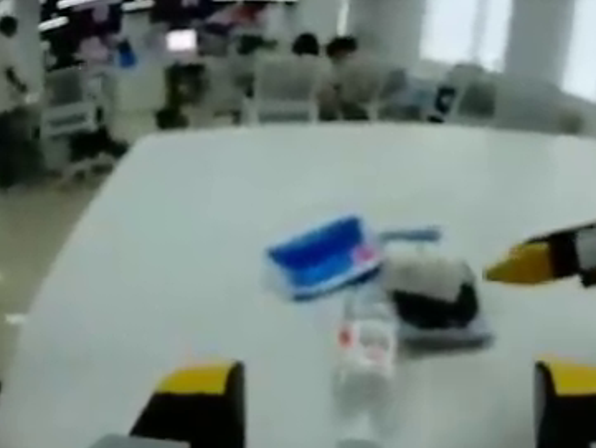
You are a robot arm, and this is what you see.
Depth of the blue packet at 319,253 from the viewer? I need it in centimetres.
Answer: 44.3
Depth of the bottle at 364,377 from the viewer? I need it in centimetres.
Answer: 28.7
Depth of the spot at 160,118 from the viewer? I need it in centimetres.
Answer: 365.1
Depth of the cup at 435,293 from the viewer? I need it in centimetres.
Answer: 33.8
